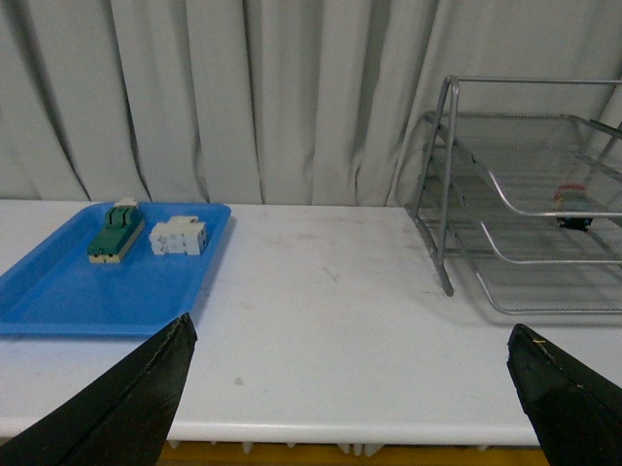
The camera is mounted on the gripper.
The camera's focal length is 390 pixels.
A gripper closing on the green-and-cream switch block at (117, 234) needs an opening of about 5.3 centimetres.
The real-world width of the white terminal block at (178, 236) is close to 8.4 centimetres.
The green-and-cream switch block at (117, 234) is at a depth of 59.8 centimetres.
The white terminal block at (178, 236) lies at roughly 58.7 centimetres from the camera.
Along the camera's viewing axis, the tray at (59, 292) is 52.5 centimetres out.
